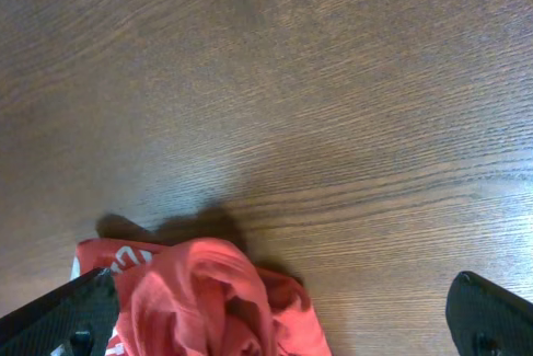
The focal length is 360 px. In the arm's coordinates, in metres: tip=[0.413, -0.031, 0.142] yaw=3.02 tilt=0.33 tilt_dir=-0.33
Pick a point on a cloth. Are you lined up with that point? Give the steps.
Cloth: pixel (209, 306)
Spot straight below the gripper: (359, 132)
Gap right in the picture: about -0.087 m
Gap up in the picture: about -0.120 m
Picture right, in the arm's axes = (cos(yaw), sin(yaw)) = (cos(3.02), sin(3.02)) = (-0.993, 0.121)
Picture up, in the arm's axes = (-sin(yaw), cos(yaw)) = (-0.121, -0.993)
Move = gap right * picture right + gap up * picture up = -0.087 * (-0.993, 0.121) + (-0.120) * (-0.121, -0.993) = (0.101, 0.109) m
Target = tip + move = (0.413, -0.031) + (0.101, 0.109) = (0.514, 0.078) m
Distance to move = sqrt(0.101^2 + 0.109^2) = 0.149 m
Lined up (within 0.02 m)? 0.149 >= 0.02, so no
